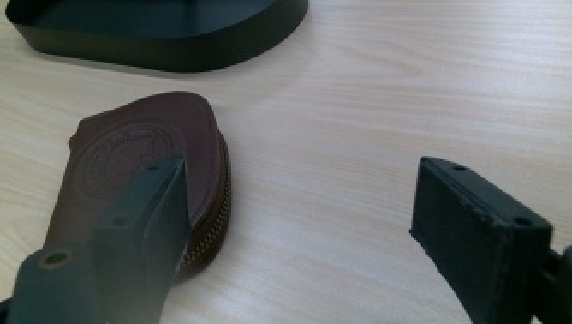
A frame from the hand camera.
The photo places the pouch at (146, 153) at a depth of 7.2 inches.
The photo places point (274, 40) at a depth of 10.4 inches.
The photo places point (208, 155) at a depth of 6.9 inches.
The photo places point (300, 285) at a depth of 6.2 inches.
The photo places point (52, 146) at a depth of 9.4 inches.
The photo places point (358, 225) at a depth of 6.7 inches.
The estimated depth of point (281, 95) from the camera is 9.2 inches.
